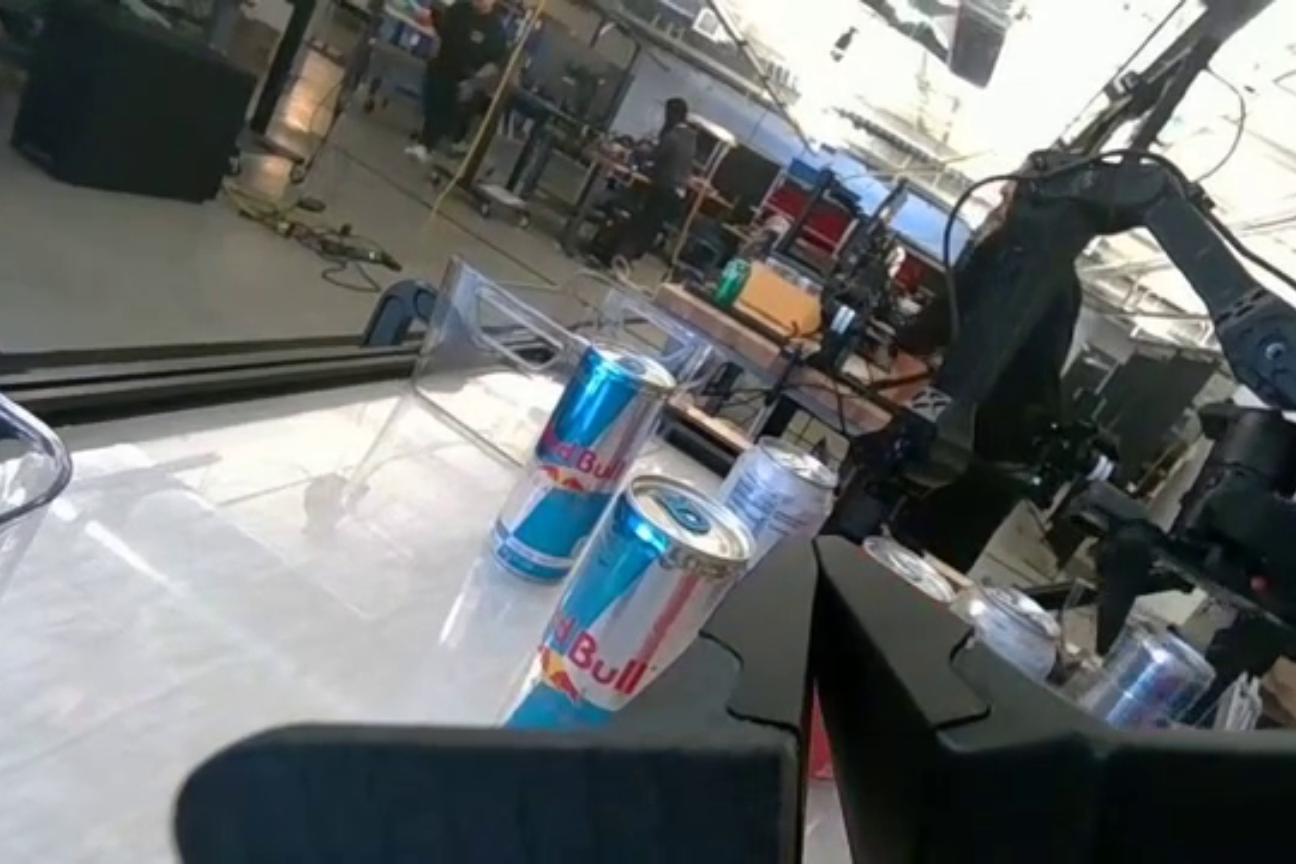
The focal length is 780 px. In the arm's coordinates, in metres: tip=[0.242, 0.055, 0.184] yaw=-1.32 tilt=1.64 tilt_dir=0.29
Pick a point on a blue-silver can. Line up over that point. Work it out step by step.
Blue-silver can: at (661, 567)
Spot straight below the gripper: below the picture
Offset right in the picture ≈ -0.005 m
Offset up in the picture ≈ 0.143 m
Picture right, in the arm's axes = (cos(yaw), sin(yaw)) = (cos(-1.32), sin(-1.32)) = (0.248, -0.969)
Picture up, in the arm's axes = (-sin(yaw), cos(yaw)) = (0.969, 0.248)
Move = offset right * picture right + offset up * picture up = -0.005 * (0.248, -0.969) + 0.143 * (0.969, 0.248) = (0.137, 0.040) m
New position = tip + move = (0.242, 0.055) + (0.137, 0.040) = (0.379, 0.095) m
Length of the move = sqrt(0.137^2 + 0.040^2) = 0.143 m
Lined up already (within 0.02 m)? 0.143 >= 0.02, so no
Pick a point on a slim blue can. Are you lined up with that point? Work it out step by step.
Slim blue can: at (596, 430)
Spot straight below the gripper: below the picture
Offset right in the picture ≈ -0.056 m
Offset up in the picture ≈ 0.315 m
Picture right, in the arm's axes = (cos(yaw), sin(yaw)) = (cos(-1.32), sin(-1.32)) = (0.248, -0.969)
Picture up, in the arm's axes = (-sin(yaw), cos(yaw)) = (0.969, 0.248)
Move = offset right * picture right + offset up * picture up = -0.056 * (0.248, -0.969) + 0.315 * (0.969, 0.248) = (0.291, 0.132) m
New position = tip + move = (0.242, 0.055) + (0.291, 0.132) = (0.533, 0.187) m
Length of the move = sqrt(0.291^2 + 0.132^2) = 0.320 m
Lined up (within 0.02 m)? 0.320 >= 0.02, so no
